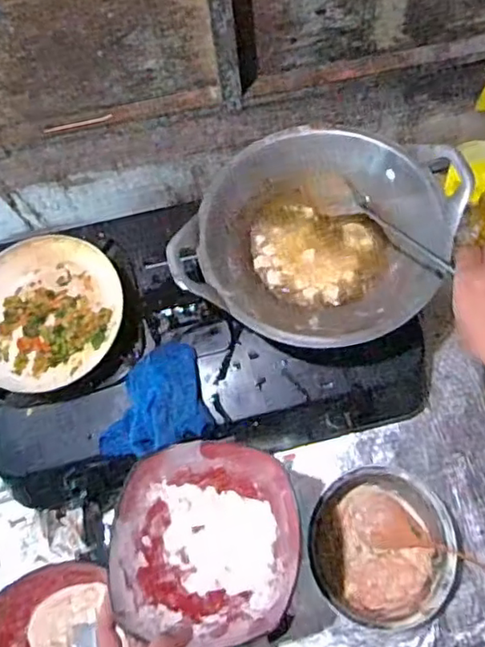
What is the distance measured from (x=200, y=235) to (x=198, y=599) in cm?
40.0

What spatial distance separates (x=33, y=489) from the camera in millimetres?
840

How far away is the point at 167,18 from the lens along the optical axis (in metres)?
0.750

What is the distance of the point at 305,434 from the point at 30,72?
61.3 centimetres

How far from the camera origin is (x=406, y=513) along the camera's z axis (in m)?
0.828

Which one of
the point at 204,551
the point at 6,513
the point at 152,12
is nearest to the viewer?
the point at 204,551

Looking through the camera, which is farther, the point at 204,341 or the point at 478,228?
the point at 478,228

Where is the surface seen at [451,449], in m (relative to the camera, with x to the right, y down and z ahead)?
(0.297, 0.175, 0.869)

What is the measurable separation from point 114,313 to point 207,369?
14.2 cm

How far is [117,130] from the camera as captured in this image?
0.899m

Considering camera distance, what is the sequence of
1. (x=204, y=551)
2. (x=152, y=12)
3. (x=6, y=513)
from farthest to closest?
(x=6, y=513) > (x=152, y=12) > (x=204, y=551)

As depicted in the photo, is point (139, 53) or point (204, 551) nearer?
point (204, 551)

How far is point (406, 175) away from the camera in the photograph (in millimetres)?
765

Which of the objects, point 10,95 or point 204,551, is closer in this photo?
point 204,551

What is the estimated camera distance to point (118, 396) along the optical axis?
0.796 meters

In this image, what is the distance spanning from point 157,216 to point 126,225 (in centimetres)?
4.8

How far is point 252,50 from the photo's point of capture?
2.648 ft

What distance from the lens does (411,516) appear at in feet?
2.706

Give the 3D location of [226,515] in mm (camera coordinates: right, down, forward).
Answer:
(-16, 201, 671)

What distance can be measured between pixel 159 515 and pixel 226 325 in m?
0.260

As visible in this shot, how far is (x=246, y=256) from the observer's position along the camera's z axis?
0.796 metres

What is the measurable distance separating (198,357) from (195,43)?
1.408 feet

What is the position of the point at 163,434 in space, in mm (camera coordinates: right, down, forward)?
(-95, 131, 756)
